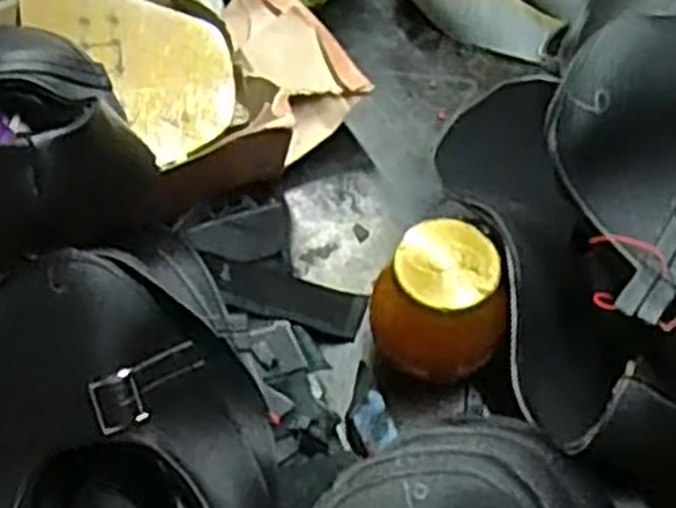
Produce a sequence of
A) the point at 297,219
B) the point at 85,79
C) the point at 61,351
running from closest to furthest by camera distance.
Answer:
1. the point at 61,351
2. the point at 85,79
3. the point at 297,219

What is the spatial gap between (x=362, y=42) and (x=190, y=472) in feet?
1.233

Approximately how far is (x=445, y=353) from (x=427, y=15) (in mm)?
288

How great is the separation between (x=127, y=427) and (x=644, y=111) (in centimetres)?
28.6

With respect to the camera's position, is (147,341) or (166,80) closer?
(147,341)

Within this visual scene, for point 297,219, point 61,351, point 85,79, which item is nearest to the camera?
point 61,351

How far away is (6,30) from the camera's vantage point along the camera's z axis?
0.575m

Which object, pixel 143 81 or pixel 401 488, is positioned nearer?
pixel 401 488

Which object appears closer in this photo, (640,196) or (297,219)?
(640,196)

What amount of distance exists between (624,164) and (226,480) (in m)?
0.244

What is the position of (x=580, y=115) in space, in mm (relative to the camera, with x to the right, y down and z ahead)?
(116, -67, 448)

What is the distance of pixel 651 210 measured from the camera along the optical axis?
1.486 ft

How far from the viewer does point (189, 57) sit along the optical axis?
23.21 inches

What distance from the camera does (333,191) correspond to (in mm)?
610

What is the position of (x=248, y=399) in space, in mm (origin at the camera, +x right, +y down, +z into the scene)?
(-46, 74, 467)

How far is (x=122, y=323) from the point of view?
16.26 inches

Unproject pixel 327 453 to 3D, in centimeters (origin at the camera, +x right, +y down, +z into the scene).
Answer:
(-0.6, 10.6, 48.9)

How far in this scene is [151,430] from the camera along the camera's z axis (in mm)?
416

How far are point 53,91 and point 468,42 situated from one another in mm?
310

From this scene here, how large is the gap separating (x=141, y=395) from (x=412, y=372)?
0.529ft

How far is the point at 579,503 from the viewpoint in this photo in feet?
1.510

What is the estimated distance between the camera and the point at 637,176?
0.454 m

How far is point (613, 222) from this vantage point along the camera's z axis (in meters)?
0.453
